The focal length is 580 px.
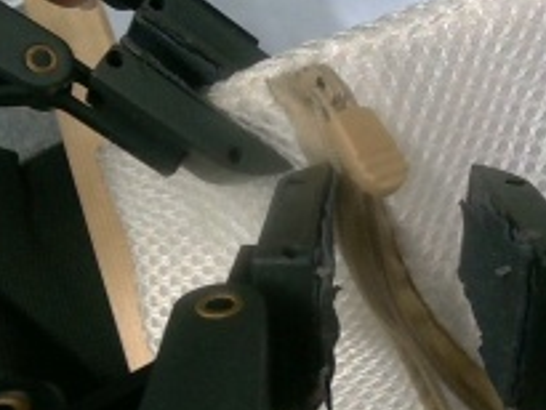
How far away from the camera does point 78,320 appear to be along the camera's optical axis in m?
0.28

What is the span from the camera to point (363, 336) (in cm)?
14.8

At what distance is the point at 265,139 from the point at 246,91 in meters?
0.01

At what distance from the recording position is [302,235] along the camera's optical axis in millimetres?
81

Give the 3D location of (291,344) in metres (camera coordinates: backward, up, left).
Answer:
(-0.077, -0.018, -0.003)

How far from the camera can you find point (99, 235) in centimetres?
24.1

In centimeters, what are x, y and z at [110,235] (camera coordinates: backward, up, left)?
(-23.9, -1.2, 6.3)

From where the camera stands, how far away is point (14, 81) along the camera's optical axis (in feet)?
0.44

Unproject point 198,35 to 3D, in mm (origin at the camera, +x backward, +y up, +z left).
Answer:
(-155, 45, 19)

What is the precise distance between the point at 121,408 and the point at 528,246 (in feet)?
0.17

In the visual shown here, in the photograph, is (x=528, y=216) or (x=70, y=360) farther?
(x=70, y=360)

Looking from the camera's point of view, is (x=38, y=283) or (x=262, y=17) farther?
(x=38, y=283)

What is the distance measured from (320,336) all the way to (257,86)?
84 millimetres

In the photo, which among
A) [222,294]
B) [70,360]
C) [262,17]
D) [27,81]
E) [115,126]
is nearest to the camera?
[222,294]

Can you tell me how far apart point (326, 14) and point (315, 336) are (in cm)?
17.5

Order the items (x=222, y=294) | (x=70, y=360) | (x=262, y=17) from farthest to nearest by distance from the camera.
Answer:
(x=70, y=360)
(x=262, y=17)
(x=222, y=294)

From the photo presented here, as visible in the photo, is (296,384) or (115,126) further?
(115,126)

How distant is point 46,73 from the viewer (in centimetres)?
13.6

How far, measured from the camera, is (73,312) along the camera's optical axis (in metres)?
0.28

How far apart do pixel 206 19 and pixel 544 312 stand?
118 mm

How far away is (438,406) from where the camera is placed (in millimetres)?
141

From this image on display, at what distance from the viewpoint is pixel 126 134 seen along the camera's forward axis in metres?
0.16

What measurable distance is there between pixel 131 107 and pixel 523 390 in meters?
0.11
